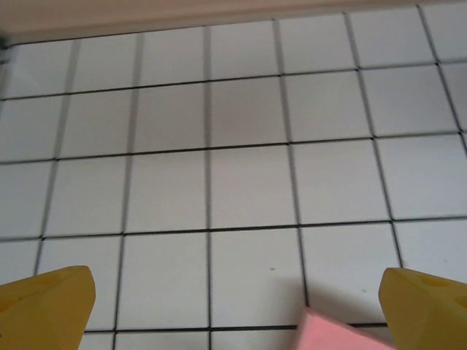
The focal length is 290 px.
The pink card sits 22.6cm from the gripper's fingertips.
